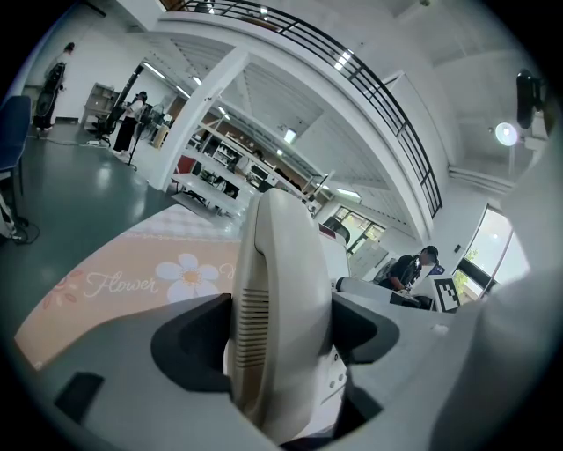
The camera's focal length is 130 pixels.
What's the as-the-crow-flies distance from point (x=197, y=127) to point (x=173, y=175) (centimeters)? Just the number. 78.9
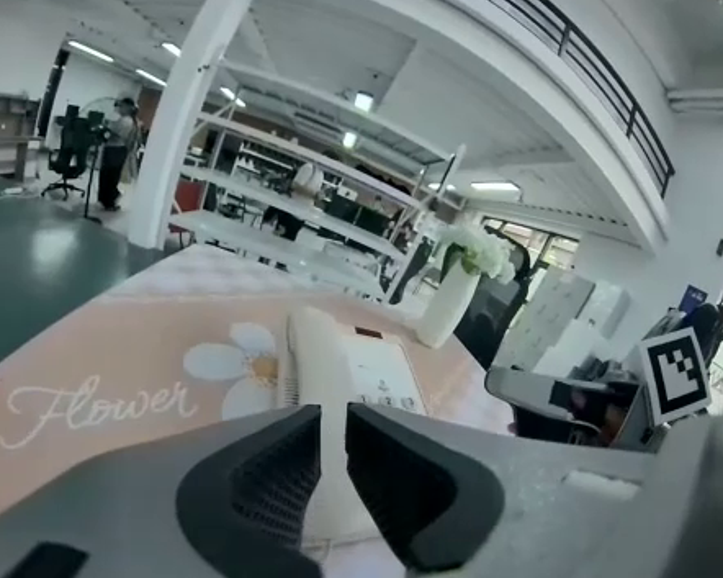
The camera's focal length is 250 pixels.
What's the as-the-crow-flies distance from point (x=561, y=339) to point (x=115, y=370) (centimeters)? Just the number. 393.5
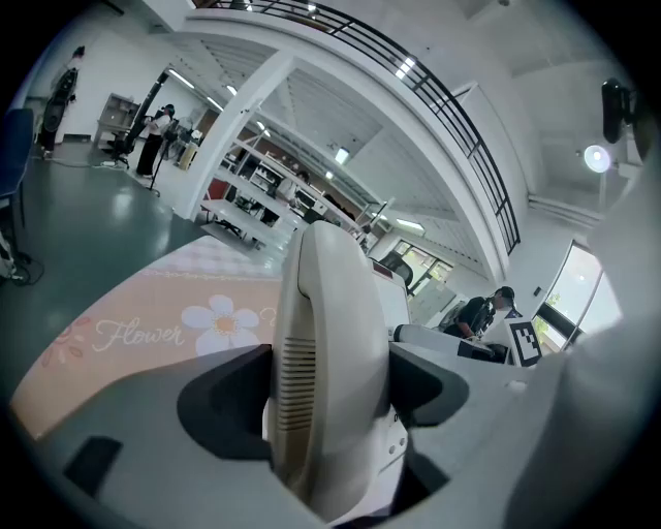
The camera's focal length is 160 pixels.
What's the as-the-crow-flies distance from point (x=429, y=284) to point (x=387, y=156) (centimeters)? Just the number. 309.2
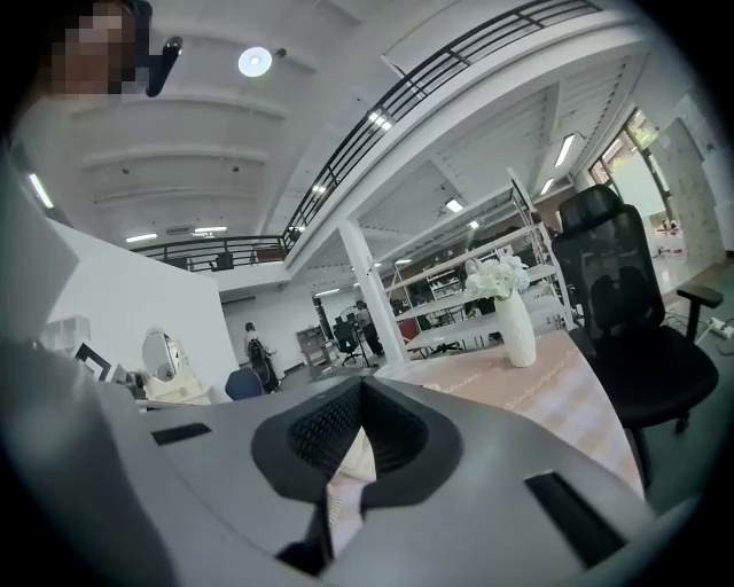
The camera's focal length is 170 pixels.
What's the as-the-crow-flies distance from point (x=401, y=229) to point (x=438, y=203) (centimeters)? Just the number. 114.1
